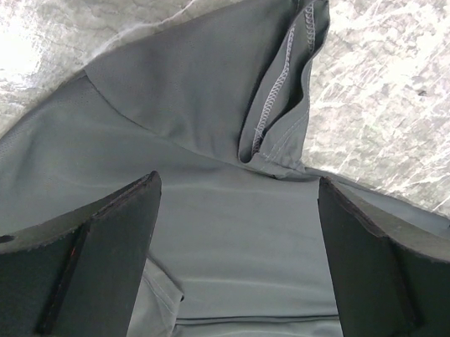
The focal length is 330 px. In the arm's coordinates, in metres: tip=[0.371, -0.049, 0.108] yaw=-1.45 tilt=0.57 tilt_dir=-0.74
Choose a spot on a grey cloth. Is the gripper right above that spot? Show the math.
Grey cloth: pixel (200, 103)
Going straight down, the gripper lands at: (182, 105)
Offset right in the image ~ 0.013 m
Offset up in the image ~ -0.001 m
Image right, in the arm's axes = (cos(yaw), sin(yaw)) = (cos(-1.45), sin(-1.45)) = (0.121, -0.993)
Image up, in the arm's axes = (-sin(yaw), cos(yaw)) = (0.993, 0.121)
Move = offset right * image right + offset up * image up = 0.013 * (0.121, -0.993) + (-0.001) * (0.993, 0.121) = (0.001, -0.013) m
Goal = tip + move = (0.371, -0.049) + (0.001, -0.013) = (0.372, -0.062) m
Length of the move = sqrt(0.001**2 + (-0.013)**2) = 0.013 m
Lined up (within 0.02 m)? 0.013 < 0.02, so yes
